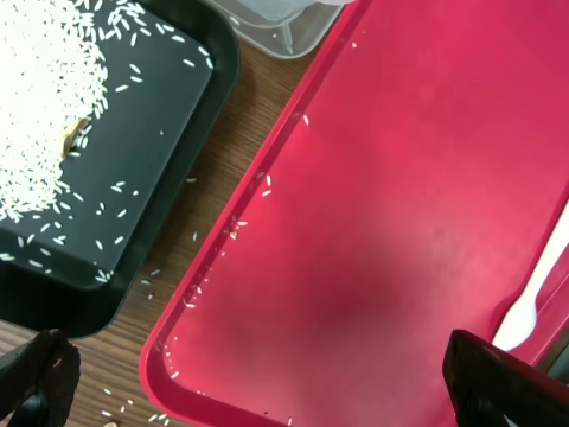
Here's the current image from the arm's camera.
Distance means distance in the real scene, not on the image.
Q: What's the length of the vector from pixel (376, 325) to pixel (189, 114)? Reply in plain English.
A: I get 20.5 centimeters.
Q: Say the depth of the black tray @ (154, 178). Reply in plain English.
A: Around 22.7 centimeters.
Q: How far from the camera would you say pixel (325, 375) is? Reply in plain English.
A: The depth is 29.8 centimeters.
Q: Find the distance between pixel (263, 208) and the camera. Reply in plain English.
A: 25.0 centimeters from the camera.
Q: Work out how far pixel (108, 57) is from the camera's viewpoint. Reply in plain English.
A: I'd estimate 20.3 centimeters.
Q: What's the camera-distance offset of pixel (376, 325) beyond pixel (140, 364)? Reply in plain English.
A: Close to 5.4 centimeters.
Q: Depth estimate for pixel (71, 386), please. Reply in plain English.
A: Around 9.0 centimeters.
